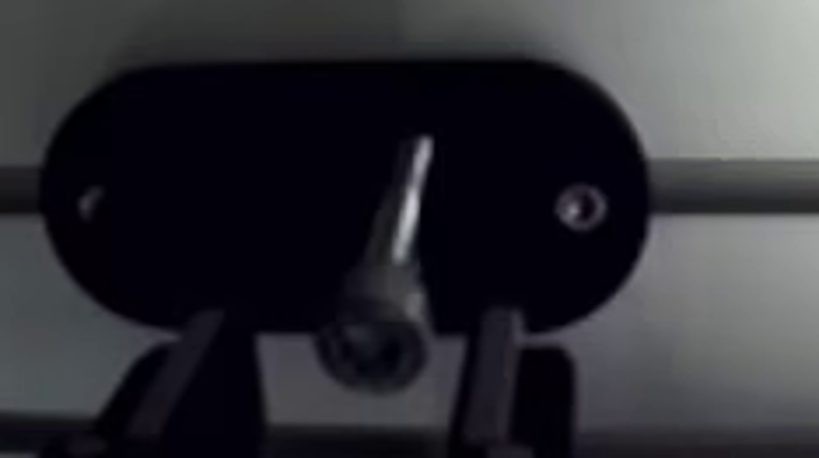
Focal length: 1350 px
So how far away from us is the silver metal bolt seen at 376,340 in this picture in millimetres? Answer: 179 millimeters.
